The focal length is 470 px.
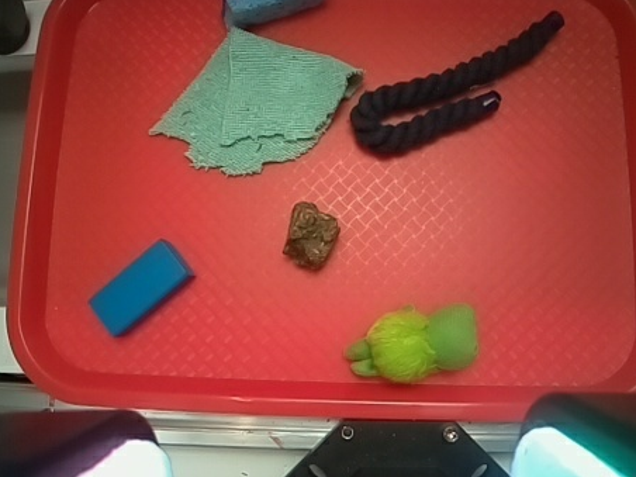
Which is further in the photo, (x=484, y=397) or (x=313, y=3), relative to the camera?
(x=313, y=3)

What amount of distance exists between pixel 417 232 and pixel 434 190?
3.1cm

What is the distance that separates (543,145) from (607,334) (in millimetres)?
131

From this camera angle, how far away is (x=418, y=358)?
260 mm

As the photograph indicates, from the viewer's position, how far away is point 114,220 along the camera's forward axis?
12.47 inches

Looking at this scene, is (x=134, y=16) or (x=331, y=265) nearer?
(x=331, y=265)

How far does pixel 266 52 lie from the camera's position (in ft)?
1.067

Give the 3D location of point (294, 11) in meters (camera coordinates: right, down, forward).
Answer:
(-0.016, -0.159, 0.332)

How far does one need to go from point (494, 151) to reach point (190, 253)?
0.214 m

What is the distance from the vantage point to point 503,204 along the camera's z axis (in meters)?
0.303

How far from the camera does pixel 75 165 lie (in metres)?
0.326

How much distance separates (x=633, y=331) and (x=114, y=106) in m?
0.383

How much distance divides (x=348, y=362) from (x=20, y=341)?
21.3 cm

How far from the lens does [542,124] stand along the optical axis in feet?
1.020

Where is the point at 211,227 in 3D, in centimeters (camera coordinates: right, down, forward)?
(-7.1, -0.8, 31.2)

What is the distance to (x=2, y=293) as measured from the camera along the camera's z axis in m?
0.316

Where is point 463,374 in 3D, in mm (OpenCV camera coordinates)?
(92, 86, 285)

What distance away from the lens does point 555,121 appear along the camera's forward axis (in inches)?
12.24

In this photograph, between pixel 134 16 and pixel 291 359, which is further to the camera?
pixel 134 16

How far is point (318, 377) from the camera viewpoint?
11.48 inches

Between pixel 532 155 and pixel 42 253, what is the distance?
33.6 cm
